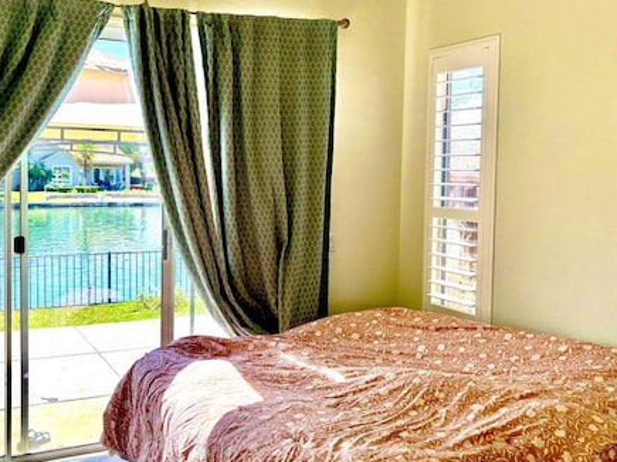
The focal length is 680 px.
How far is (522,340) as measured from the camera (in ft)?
9.91

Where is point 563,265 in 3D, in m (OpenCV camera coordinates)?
(1.14, 0.15, 3.12)

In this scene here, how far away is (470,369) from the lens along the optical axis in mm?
2805

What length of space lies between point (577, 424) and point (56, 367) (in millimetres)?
2361

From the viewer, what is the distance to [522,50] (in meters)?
3.26

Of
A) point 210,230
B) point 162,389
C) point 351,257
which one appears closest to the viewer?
point 162,389

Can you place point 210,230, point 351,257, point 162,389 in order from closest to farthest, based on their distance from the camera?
1. point 162,389
2. point 210,230
3. point 351,257

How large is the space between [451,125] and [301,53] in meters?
0.89

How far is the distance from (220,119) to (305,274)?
0.92 metres

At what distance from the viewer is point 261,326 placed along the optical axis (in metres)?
3.51

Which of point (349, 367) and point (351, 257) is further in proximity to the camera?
point (351, 257)

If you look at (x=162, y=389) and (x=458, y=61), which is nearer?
(x=162, y=389)

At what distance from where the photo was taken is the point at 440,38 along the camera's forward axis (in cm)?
373

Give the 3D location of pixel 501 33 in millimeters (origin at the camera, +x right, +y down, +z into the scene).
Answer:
(948, -975, 3360)

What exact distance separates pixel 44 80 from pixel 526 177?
88.6 inches

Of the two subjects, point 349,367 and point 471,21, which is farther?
point 471,21

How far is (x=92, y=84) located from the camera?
3202 millimetres

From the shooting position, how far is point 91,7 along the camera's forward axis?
2.95 metres

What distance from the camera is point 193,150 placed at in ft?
10.6

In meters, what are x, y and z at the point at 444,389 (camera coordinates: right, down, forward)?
(0.48, 0.56, 2.48)

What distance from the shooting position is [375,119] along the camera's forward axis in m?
3.90

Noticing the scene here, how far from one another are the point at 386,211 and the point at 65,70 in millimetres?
1947

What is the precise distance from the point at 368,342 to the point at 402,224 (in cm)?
104
